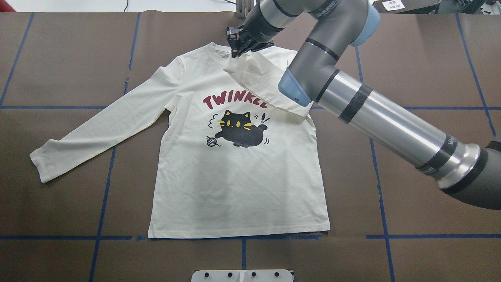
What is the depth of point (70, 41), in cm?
98.2
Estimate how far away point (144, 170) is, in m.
0.82
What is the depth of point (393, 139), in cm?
47.8
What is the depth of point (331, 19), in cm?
48.6
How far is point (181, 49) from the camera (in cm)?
97.9
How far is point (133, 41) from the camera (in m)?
0.98
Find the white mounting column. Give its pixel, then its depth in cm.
(265, 275), 70.9 cm
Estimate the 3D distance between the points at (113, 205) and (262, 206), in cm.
42.7
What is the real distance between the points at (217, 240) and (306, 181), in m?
0.30
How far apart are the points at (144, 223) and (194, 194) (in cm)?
15.6
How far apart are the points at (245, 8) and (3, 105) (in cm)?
87.1
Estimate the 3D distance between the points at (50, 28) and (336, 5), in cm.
105.3
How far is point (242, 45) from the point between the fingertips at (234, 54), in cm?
7.2
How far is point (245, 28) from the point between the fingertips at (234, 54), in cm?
13.1
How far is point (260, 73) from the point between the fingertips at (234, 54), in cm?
14.1
